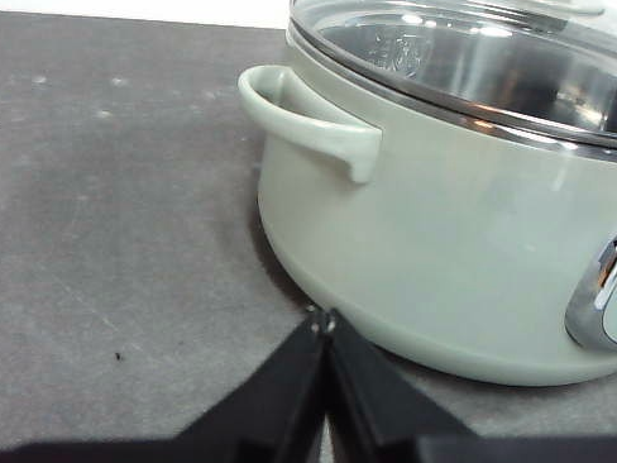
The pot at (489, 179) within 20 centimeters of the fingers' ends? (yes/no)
yes
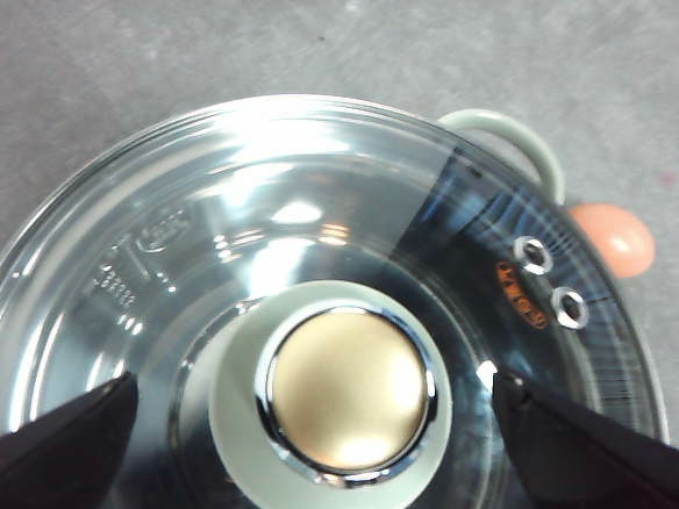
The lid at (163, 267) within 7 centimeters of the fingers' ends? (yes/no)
no
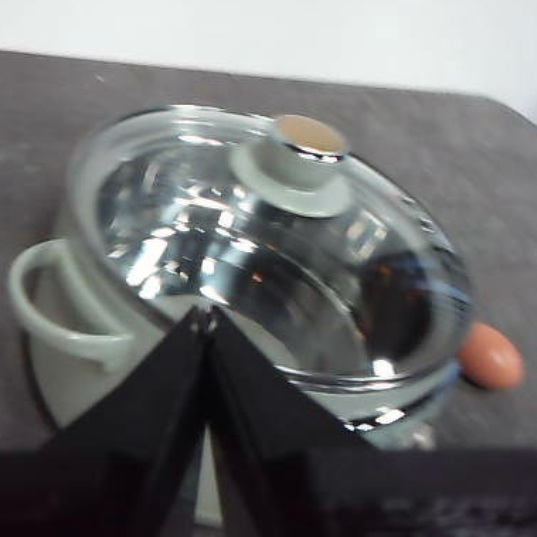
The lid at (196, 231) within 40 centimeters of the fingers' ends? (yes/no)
yes
